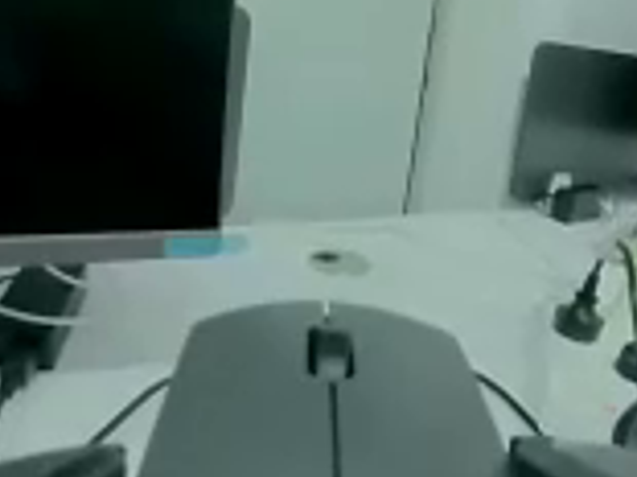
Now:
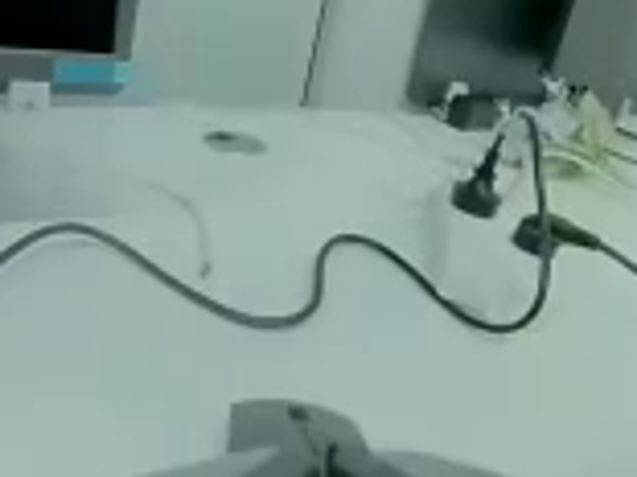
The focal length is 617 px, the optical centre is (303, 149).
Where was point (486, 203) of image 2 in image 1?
[588, 328]
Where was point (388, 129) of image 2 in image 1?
[491, 234]
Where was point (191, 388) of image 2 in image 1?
out of view
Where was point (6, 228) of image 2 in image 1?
[128, 375]
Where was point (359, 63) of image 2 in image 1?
[459, 165]
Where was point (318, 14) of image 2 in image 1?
[416, 112]
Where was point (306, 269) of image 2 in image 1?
hidden
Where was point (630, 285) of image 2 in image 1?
out of view
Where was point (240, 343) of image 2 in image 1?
out of view
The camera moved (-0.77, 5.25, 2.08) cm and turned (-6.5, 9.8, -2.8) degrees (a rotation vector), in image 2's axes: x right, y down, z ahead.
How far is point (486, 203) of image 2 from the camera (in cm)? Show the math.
In image 1: (588, 328)
Lens distortion: too large to triangulate
Depth by eye: about 47.9 cm
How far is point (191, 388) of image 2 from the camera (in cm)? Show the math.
In image 1: out of view, so can't triangulate
Depth by eye: about 28.1 cm
